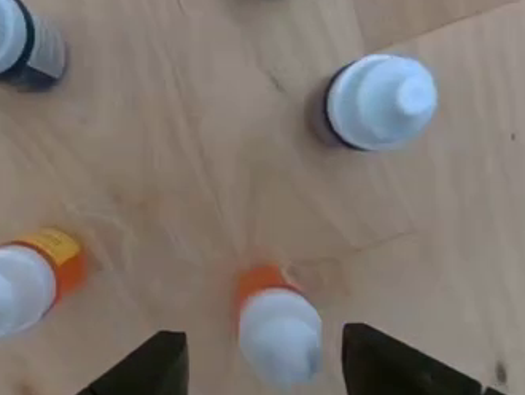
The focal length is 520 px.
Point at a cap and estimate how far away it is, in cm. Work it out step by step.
Location: (382, 93)
Endpoints: (381, 54), (381, 150)
Size in the image = 150 - 54 = 96 px
Physical size ≈ 1.7 cm
Depth = focal length * physical size / size in the image = 520 * 1.7 / 96 = 9.2 cm
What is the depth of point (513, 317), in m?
0.138
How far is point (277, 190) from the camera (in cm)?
13.4
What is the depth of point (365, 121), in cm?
9.2
